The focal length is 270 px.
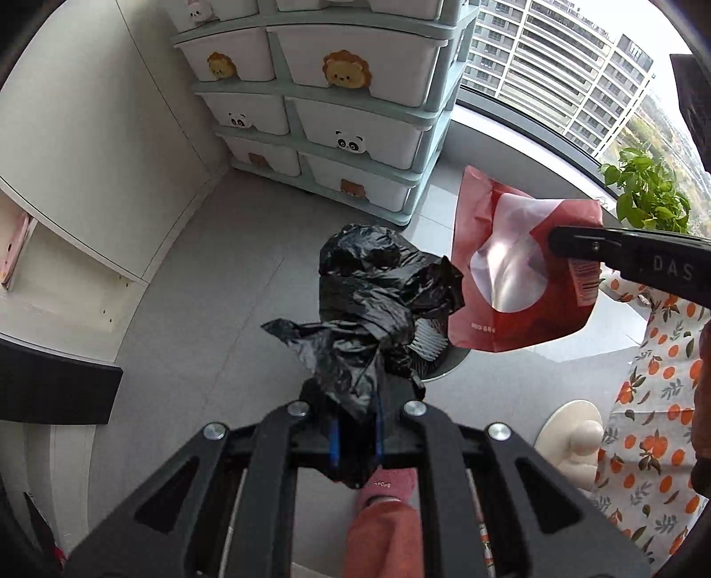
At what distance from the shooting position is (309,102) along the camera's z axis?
457mm

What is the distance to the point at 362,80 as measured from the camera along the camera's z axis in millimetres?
365

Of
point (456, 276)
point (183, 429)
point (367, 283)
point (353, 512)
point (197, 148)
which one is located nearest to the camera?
point (367, 283)

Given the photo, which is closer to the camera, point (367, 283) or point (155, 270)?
point (367, 283)

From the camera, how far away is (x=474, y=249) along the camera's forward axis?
195mm

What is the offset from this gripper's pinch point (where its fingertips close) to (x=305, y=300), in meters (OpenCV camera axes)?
(-0.140, -0.005, 0.588)

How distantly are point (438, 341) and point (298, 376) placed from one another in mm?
372

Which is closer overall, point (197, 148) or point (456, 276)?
point (456, 276)

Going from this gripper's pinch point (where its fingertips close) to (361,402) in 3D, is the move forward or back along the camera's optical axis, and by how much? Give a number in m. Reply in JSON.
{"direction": "back", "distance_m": 0.047}

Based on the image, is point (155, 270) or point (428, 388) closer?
point (428, 388)

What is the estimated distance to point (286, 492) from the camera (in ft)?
0.169

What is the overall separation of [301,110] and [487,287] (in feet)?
1.788

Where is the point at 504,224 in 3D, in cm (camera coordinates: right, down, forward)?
(11.1, -5.0, 18.2)

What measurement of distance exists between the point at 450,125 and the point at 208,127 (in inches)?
31.06

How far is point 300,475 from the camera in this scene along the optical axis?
57.5 centimetres

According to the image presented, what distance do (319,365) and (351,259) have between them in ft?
0.164

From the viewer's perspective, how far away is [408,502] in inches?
21.22

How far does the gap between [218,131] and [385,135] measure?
0.532 m

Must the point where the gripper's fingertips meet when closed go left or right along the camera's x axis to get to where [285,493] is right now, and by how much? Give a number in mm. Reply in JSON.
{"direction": "left", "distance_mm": 17}

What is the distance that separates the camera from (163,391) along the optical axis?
637 mm

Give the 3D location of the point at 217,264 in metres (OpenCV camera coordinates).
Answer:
(-0.430, -0.076, 0.756)

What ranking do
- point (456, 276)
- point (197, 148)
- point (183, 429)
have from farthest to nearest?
point (197, 148)
point (183, 429)
point (456, 276)

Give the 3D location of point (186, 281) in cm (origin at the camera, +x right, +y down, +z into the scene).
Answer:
(-54.2, -2.5, 74.1)

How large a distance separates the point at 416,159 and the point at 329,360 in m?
0.547

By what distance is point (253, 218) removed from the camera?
0.801 m

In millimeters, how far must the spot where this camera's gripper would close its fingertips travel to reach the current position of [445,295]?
54

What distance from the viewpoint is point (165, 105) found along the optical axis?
1.573 feet
